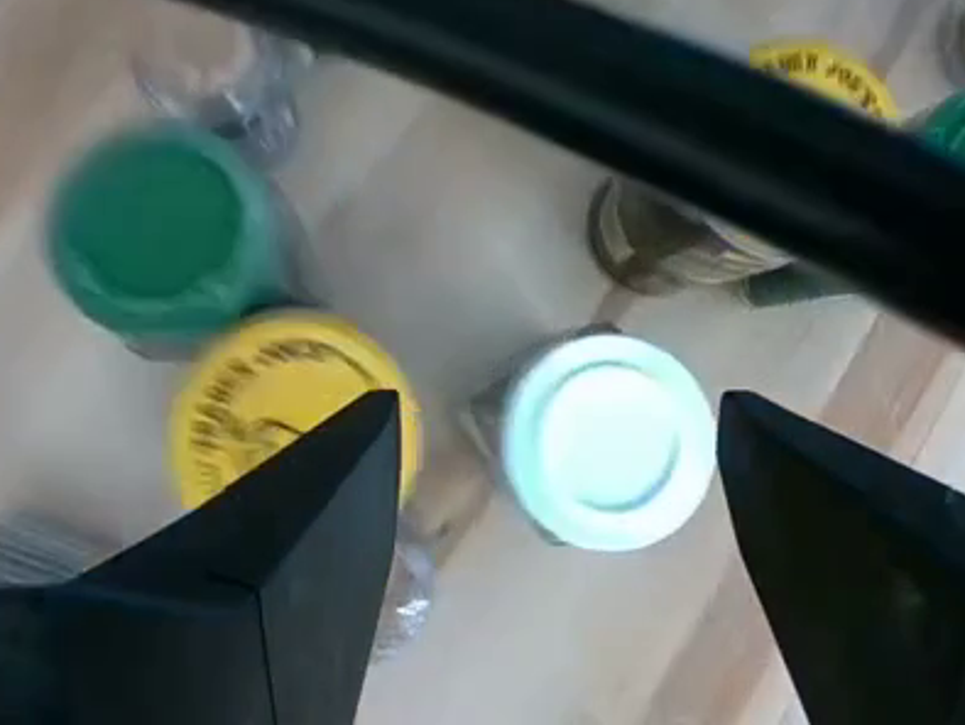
Should the yellow-lidded jar at x=292, y=366 go down or up in the frame in order to reach the green-lidded jar at x=167, y=238?
up
Is it at most 3 cm in a straight line from the gripper's fingertips to the white-lidded jar at x=591, y=422? Reply YES or NO.
NO
moving the gripper 9.9 cm forward: do the fingertips end up past the green-lidded jar at x=167, y=238? Reply YES or NO.
YES
